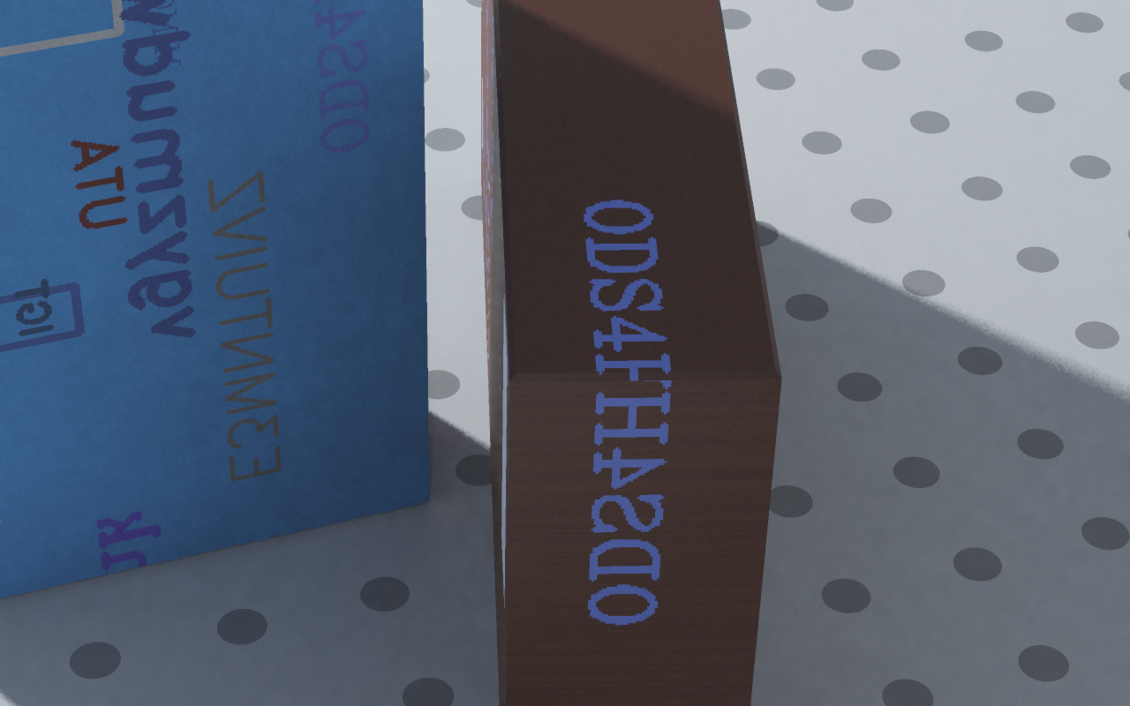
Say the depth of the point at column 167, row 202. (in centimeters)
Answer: It's about 41.8 centimeters away.
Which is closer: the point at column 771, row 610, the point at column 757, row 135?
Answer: The point at column 771, row 610 is closest.
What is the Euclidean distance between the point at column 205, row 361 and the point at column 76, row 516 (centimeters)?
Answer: ~3.6 centimeters
